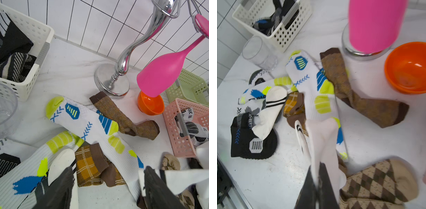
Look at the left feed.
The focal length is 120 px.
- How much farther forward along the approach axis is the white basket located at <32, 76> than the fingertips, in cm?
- 18.4 cm
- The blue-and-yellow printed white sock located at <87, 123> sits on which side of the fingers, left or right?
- Left
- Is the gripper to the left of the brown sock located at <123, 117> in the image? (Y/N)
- Y
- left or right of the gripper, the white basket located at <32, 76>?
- Left
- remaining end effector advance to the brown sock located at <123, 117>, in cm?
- 24.7 cm
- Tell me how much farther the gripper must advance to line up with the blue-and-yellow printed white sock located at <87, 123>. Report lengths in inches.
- 7.9 in
